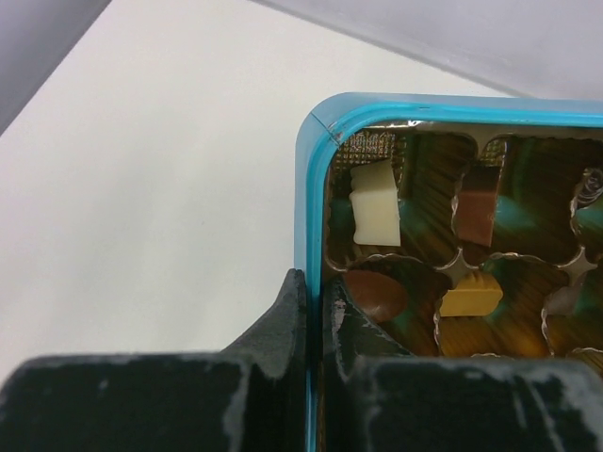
1. What's the range from the camera to the point at (x=486, y=180)?
(A) 25 cm
(B) 10 cm
(C) 15 cm
(D) 6 cm
C
2. What's the range from the camera to the point at (x=119, y=162)?
(A) 25 cm
(B) 39 cm
B
3. What's the range from the camera to the point at (x=171, y=88)?
(A) 125 cm
(B) 62 cm
(C) 88 cm
(D) 44 cm
D
4. What's the range from the camera to the point at (x=371, y=241)?
(A) 8 cm
(B) 15 cm
B
